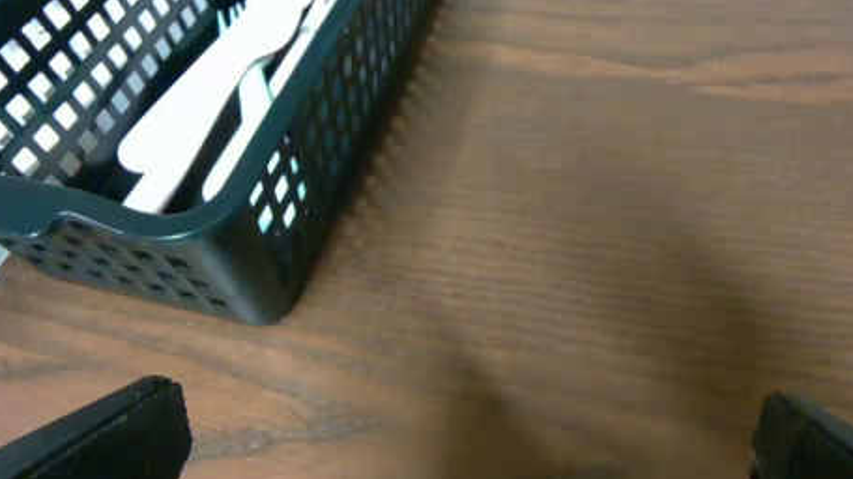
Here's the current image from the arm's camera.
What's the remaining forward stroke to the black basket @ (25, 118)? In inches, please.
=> 6in
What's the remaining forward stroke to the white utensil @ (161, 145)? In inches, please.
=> 7in
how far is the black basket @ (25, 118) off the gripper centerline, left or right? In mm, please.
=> Left 173mm
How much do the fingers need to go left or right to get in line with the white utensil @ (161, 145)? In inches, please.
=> Left 5in
